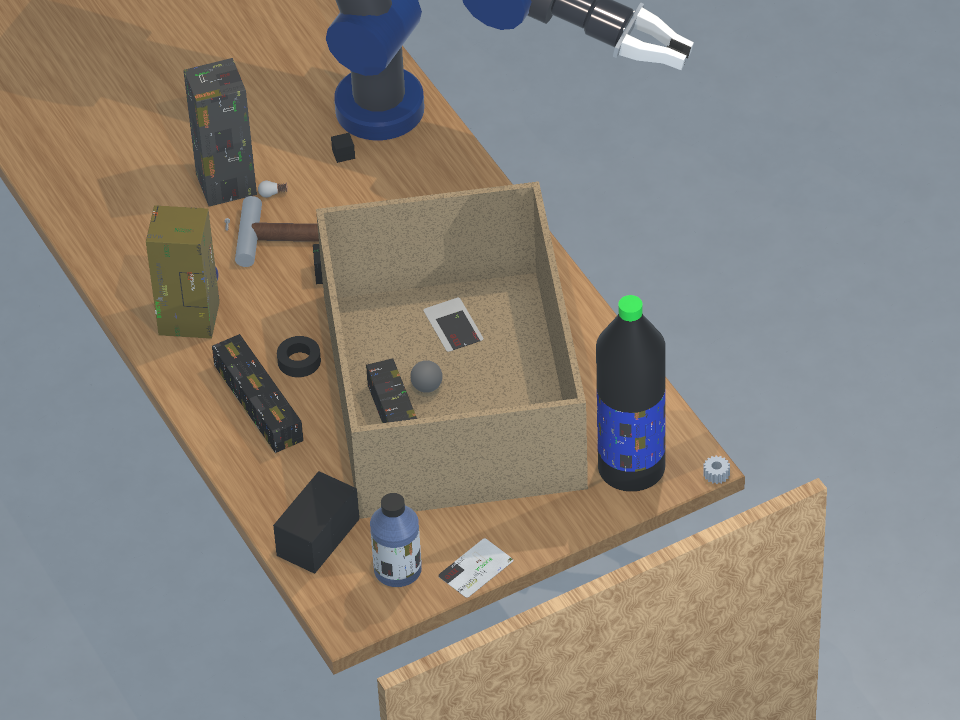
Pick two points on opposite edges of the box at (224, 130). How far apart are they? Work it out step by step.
Actual size ≈ 8.2 cm
Edge pixels: (191, 135), (249, 128)
Size in the image = √((249 − 191)² + (135 − 128)²) = 58 px
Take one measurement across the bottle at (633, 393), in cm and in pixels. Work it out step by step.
Actual size ≈ 8.6 cm
Edge pixels: (597, 393), (665, 393)
Size in the image = 665 − 597 = 68 px
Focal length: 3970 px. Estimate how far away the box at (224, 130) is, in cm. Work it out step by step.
Depth = focal length × actual size ÷ size in the image = 3970 × 8.2 ÷ 58 = 561.3 cm
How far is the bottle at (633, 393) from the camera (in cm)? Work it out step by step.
Depth = focal length × actual size ÷ size in the image = 3970 × 8.6 ÷ 68 = 502.1 cm
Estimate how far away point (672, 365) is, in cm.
620.4
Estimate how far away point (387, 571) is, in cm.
504.8
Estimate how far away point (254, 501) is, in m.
5.172
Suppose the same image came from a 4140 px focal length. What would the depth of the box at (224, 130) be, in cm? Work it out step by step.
Depth = focal length × actual size ÷ size in the image = 4140 × 8.2 ÷ 58 = 585.3 cm
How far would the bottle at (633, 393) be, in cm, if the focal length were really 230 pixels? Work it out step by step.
Depth = focal length × actual size ÷ size in the image = 230 × 8.6 ÷ 68 = 29.1 cm
